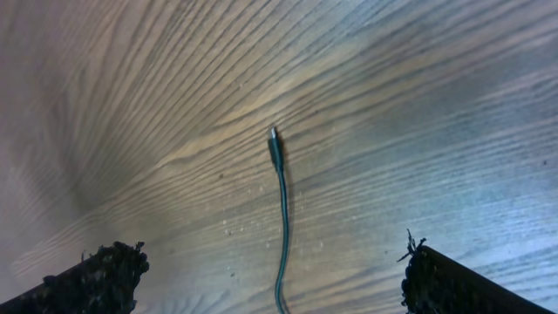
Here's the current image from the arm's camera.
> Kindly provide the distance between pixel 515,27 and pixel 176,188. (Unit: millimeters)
~286 mm
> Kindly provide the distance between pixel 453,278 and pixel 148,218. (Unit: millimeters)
~328 mm
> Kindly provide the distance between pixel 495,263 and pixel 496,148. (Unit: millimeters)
~84 mm
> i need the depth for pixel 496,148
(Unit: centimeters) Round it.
~16 cm
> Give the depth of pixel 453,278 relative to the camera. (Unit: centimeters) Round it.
~7 cm
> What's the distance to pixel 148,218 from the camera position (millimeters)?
~332 mm
